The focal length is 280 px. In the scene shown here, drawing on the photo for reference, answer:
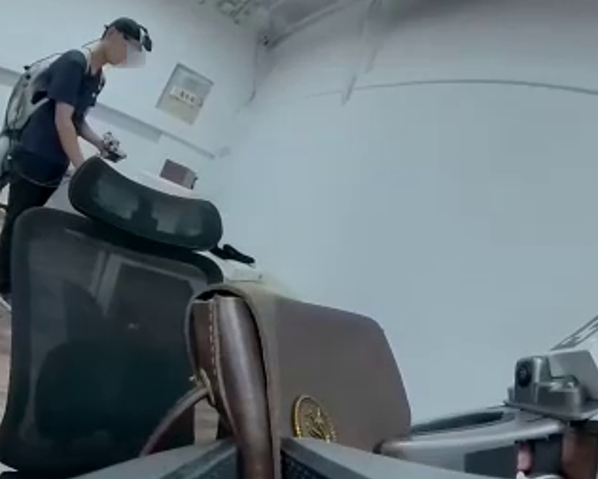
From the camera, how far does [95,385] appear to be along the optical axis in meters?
0.453

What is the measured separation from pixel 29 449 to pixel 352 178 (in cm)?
176.3

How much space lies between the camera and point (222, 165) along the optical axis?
308.6 centimetres

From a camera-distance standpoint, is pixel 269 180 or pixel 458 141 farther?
pixel 269 180

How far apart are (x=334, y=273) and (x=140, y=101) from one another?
2733 millimetres

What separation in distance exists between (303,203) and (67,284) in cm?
154.2

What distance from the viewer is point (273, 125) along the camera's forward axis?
257.7 centimetres

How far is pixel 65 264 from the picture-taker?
481 mm

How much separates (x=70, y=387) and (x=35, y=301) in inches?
7.60

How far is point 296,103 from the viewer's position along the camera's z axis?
96.10 inches

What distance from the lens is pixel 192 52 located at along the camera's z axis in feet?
9.257

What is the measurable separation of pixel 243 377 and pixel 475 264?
1.202 metres

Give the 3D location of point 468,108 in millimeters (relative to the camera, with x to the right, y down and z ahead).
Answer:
(820, -652, 1311)

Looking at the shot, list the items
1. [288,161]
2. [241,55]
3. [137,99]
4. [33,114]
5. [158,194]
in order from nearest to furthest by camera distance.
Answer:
[158,194]
[33,114]
[288,161]
[137,99]
[241,55]

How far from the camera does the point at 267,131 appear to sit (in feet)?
8.568

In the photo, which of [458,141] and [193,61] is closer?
[458,141]

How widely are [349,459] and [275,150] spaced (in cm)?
247.6

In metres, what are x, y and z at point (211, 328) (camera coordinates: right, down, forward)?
(-0.031, 0.031, 0.094)

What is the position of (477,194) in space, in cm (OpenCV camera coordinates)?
(74.5, -21.0, 115.1)

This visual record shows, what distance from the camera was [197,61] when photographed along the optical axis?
9.470 ft

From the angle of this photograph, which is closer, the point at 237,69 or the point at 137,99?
the point at 137,99

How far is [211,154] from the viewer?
10.730 ft

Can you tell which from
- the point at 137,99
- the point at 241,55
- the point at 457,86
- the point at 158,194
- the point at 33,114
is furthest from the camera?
the point at 241,55
